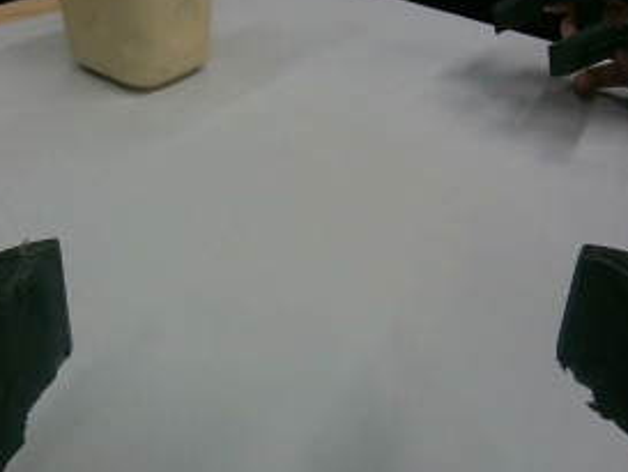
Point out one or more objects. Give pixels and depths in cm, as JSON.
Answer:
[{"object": "cup", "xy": [136, 21], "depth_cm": 30.1}]

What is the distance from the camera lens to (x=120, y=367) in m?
0.177

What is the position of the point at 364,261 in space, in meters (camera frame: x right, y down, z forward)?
(0.024, 0.012, 0.245)

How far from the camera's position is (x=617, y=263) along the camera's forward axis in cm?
8.2

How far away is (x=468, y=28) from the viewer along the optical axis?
0.550 m

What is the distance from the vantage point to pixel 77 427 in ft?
0.518

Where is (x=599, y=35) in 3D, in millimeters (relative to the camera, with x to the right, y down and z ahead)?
(180, -127, 335)

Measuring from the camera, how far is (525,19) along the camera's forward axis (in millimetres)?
420

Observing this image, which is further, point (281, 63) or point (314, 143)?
point (281, 63)

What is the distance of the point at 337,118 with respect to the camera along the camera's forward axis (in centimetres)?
35.1

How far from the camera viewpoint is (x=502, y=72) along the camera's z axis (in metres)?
0.467

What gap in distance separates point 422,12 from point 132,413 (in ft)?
1.769

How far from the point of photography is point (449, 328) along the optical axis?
22.2 cm

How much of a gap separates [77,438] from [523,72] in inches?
18.43

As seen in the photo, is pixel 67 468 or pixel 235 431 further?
pixel 235 431

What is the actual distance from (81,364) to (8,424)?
0.119 m

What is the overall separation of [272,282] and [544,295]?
131mm

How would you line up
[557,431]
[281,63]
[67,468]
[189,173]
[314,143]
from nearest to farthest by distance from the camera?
[67,468] < [557,431] < [189,173] < [314,143] < [281,63]
